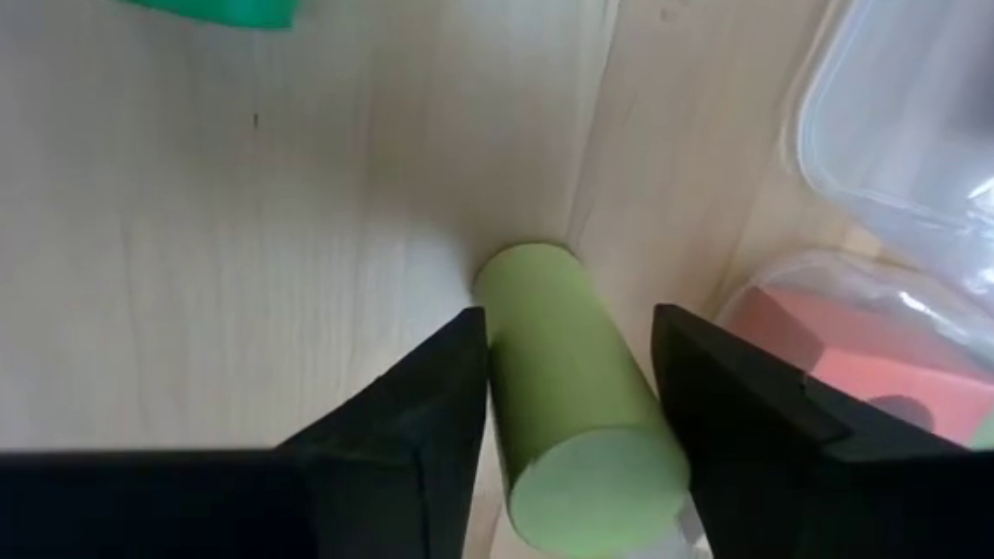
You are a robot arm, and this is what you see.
If I'm the end effector, what's the offset to the lime cylinder seen at (592, 455) from my fingertips, in inches?
Answer:
Right 0.0 in, down 0.1 in, back 1.2 in.
